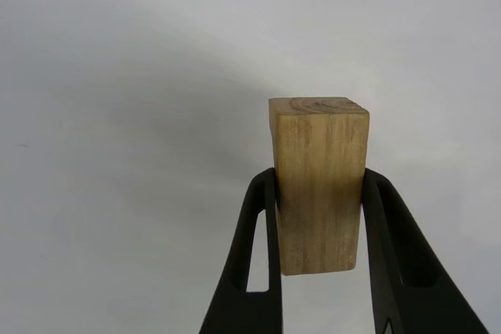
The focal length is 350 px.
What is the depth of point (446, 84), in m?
0.206
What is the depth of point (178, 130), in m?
0.184
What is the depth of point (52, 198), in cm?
18.4
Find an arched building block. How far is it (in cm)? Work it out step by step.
Location: (318, 136)
Edges: (278, 187), (362, 182)
Size in pixels = √((362 − 278)² + (187 − 182)²) = 84 px
Physical size ≈ 2.7 cm
Distance from the camera = focal length × physical size / size in pixels = 350 × 2.7 / 84 = 11.3 cm
